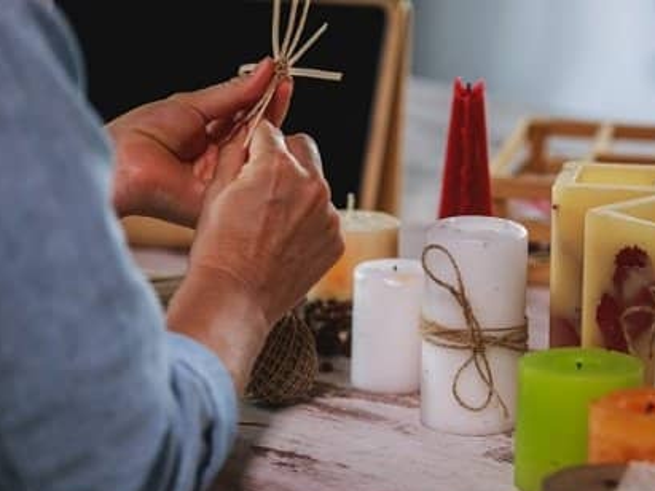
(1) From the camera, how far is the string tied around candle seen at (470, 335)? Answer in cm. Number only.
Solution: 158.0
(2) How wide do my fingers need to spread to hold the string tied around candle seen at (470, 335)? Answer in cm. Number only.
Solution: 6.3
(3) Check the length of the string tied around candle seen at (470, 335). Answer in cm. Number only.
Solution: 12.3
